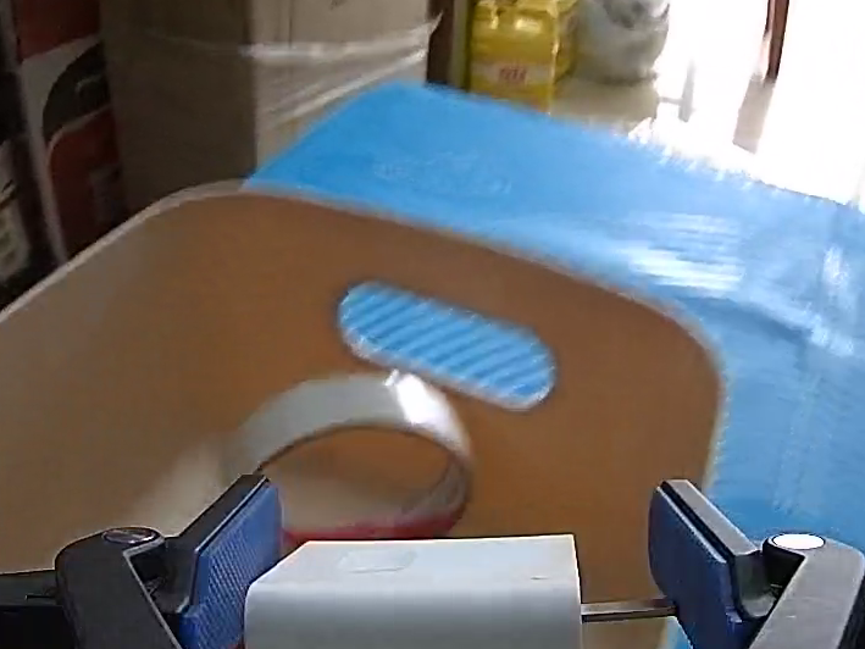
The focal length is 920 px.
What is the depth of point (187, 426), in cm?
33.8
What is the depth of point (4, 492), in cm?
25.5
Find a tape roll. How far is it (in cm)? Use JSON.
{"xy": [353, 493], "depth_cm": 34.3}
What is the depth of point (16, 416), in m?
0.255
